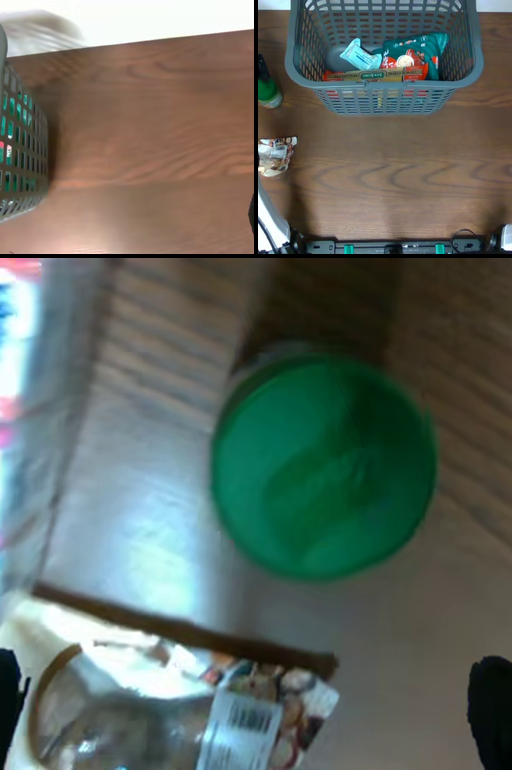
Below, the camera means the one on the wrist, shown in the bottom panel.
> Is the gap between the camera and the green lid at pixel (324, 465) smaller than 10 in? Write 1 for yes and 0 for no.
1
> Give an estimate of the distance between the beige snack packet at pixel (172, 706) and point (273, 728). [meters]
About 0.06 m, straight-line.
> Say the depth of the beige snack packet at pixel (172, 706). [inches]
The depth is 10 in.
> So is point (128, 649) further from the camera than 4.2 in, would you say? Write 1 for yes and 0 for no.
1
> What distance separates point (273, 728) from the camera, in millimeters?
263 mm.
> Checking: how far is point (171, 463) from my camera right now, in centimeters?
Looks like 22 cm.
